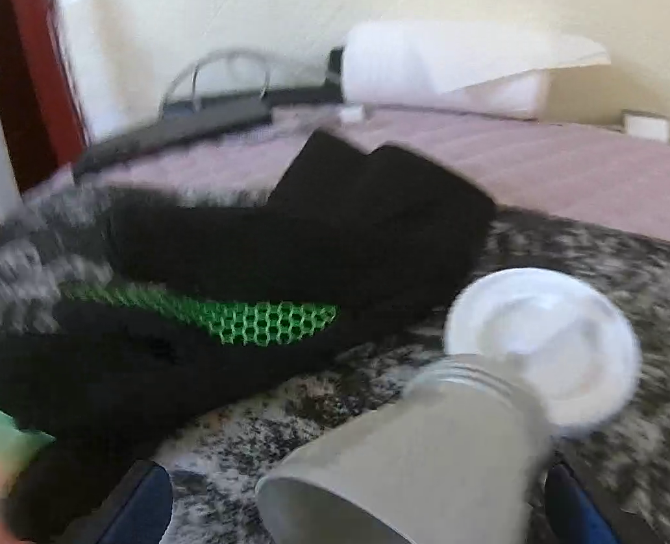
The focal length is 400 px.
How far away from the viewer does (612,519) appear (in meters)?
0.06

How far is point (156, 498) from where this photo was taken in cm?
9.1

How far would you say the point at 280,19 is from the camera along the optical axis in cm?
41.1

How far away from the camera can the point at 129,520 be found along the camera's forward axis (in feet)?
0.25

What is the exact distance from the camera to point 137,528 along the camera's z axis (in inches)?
3.11

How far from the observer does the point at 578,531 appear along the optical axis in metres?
0.07

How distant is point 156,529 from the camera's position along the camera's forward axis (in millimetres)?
88
